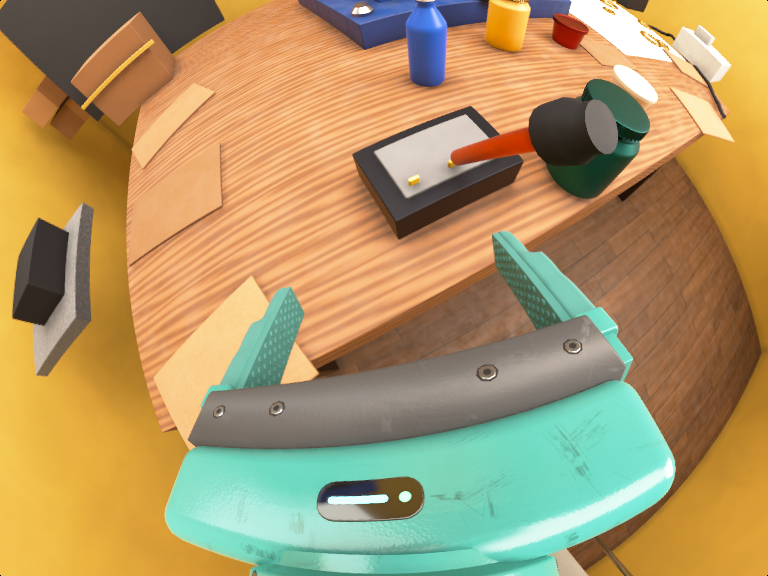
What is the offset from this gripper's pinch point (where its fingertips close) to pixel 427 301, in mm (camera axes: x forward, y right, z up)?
(147, 41, -21)

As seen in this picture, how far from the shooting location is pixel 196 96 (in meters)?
0.440

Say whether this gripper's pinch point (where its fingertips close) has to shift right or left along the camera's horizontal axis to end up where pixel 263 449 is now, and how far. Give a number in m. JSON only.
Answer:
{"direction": "left", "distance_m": 0.032}

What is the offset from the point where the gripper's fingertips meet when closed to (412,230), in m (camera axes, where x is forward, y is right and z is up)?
(0.146, 0.026, 0.054)

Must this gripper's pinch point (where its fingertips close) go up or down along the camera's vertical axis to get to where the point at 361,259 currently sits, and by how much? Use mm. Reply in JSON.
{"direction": "up", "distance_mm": 24}

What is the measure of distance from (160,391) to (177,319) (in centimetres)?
10.5

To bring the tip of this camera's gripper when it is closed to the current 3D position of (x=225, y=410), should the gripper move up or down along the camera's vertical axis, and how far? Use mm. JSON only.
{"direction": "down", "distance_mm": 41}

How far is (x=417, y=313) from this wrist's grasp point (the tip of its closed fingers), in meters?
0.200

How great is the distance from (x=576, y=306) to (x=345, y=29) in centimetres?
63.2

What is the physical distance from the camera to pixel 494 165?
266mm

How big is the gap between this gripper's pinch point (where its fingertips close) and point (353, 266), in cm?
16.0

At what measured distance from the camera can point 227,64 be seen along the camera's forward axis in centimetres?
46.8

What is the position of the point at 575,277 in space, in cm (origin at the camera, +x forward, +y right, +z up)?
(98.4, 76.9, 4.2)

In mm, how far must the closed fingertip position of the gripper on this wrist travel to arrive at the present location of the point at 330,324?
161

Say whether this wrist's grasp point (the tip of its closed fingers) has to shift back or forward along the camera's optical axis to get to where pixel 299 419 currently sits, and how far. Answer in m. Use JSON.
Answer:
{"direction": "back", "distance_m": 0.093}

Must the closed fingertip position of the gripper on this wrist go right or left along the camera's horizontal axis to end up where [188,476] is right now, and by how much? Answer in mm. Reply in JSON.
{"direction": "left", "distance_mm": 52}

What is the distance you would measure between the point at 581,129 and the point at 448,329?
94.7 cm

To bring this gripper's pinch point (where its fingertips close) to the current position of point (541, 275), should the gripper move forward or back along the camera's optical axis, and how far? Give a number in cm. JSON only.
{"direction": "back", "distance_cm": 5.5}

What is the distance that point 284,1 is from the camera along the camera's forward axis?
55.3cm

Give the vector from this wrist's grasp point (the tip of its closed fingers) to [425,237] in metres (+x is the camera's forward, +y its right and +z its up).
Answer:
(0.153, 0.040, 0.048)
